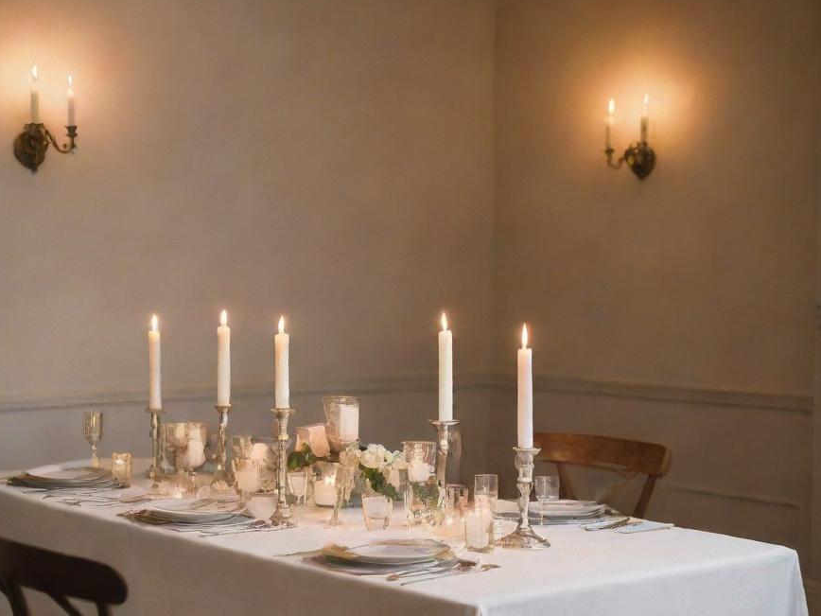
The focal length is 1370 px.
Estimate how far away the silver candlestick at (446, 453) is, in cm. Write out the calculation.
Endpoints: (445, 420), (450, 483)
Physical span ≈ 14.7 cm
Span in the image = √((450 - 445)² + (483 - 420)²) = 63 px
Depth = focal length · physical span / span in the image = 1370 · 14.7 / 63 = 319.7 cm
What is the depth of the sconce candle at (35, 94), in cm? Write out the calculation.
Endpoints: (34, 65), (34, 123)
Physical span ≈ 19.3 cm
Span in the image = 123 - 65 = 58 px
Depth = focal length · physical span / span in the image = 1370 · 19.3 / 58 = 455.9 cm
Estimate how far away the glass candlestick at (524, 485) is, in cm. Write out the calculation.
Endpoints: (514, 447), (527, 550)
Physical span ≈ 22.2 cm
Span in the image = √((527 - 514)² + (550 - 447)²) = 104 px
Depth = focal length · physical span / span in the image = 1370 · 22.2 / 104 = 292.4 cm
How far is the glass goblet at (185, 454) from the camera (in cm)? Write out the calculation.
Endpoints: (190, 421), (190, 495)
Physical span ≈ 19.9 cm
Span in the image = 495 - 421 = 74 px
Depth = focal length · physical span / span in the image = 1370 · 19.9 / 74 = 368.4 cm
